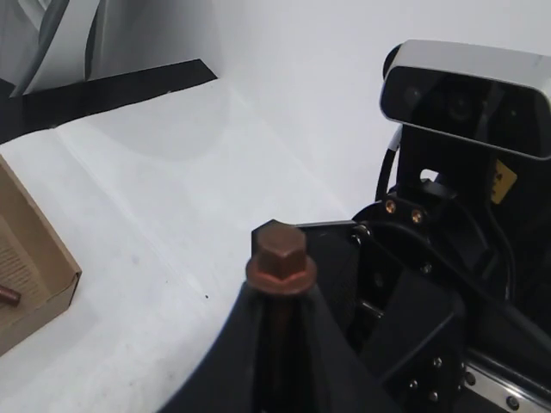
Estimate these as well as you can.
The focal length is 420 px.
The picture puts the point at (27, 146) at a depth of 46.5 centimeters.
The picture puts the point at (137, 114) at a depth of 58.7 centimeters.
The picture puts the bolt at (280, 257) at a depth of 9.9 centimeters.
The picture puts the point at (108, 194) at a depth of 47.2 centimeters.
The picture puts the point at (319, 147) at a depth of 63.0 centimeters.
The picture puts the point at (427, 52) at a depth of 14.8 centimeters.
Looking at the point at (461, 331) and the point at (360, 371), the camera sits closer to the point at (360, 371).
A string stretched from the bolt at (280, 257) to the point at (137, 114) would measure 53.7 centimeters.
